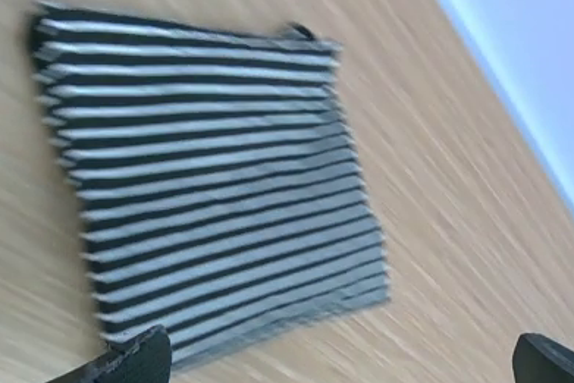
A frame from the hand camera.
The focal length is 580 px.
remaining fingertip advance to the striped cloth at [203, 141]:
6.8 inches
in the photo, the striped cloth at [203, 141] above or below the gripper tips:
above
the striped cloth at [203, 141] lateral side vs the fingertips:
left
